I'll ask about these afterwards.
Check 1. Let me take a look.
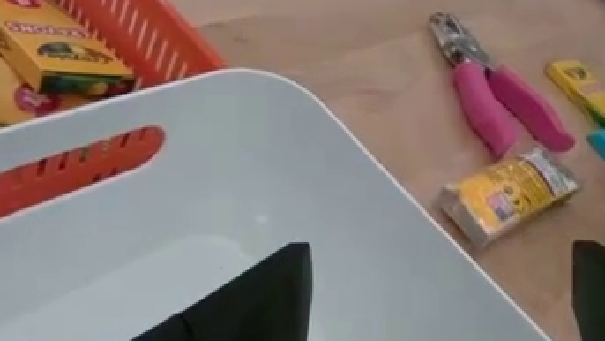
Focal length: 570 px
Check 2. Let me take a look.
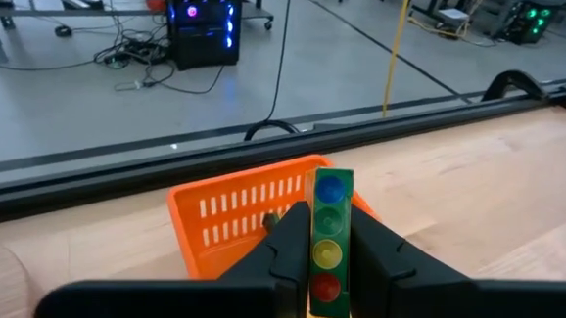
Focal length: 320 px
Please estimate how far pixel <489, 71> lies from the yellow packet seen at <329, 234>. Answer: 147.2 inches
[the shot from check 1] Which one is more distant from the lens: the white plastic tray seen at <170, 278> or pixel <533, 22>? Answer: pixel <533, 22>
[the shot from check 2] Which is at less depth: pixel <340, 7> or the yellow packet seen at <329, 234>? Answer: the yellow packet seen at <329, 234>
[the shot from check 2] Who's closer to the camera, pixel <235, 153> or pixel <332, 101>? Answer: pixel <235, 153>
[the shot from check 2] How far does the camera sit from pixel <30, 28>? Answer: 93.7 inches
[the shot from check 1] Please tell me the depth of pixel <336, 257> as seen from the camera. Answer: 8.0 inches
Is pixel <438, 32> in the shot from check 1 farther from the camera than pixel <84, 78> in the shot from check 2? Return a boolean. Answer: false
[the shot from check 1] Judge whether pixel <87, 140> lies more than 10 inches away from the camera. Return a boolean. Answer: false
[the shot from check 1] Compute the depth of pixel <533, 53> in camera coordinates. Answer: 17.2 inches
